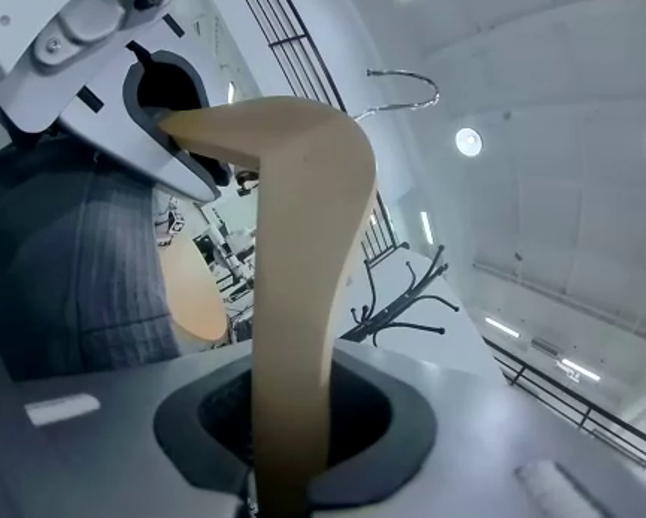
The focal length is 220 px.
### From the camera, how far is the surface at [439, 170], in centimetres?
Approx. 527.1 centimetres

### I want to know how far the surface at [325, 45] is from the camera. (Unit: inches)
Approx. 132.8 inches

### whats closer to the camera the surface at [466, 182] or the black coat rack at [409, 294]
The black coat rack at [409, 294]

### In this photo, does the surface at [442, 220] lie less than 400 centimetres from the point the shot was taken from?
No

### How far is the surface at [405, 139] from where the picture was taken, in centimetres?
Approx. 488.3 centimetres

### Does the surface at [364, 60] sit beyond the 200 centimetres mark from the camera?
Yes

